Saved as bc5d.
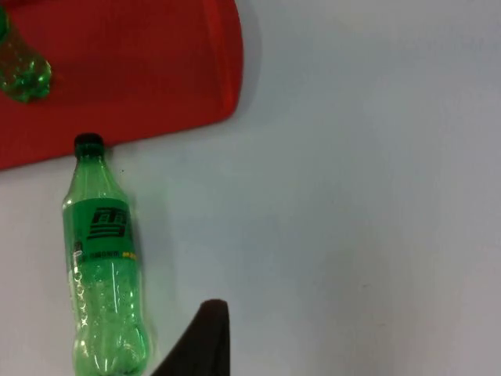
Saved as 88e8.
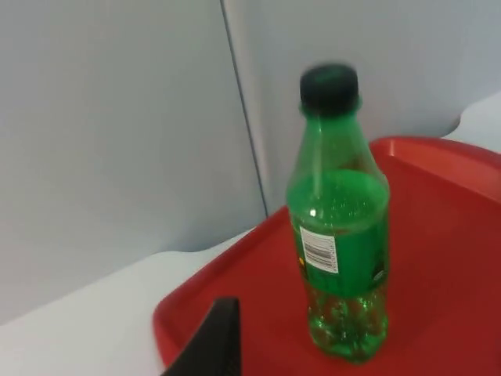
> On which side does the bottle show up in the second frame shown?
Right
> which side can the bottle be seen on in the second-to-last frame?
Left
